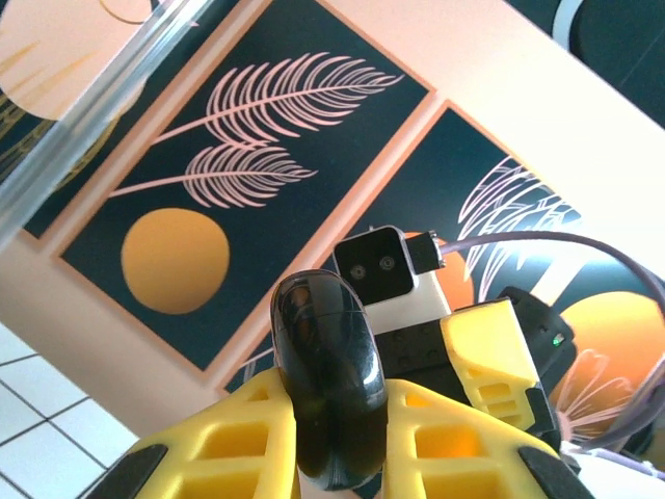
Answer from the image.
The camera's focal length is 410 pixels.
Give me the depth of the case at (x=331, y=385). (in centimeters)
7.5 cm
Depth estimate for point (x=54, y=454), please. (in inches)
18.7 in
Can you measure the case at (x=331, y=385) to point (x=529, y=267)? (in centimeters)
72.8 cm
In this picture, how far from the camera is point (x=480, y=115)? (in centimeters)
72.0 cm
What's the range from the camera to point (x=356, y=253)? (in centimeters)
24.2 cm
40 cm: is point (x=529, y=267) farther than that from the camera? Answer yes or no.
yes
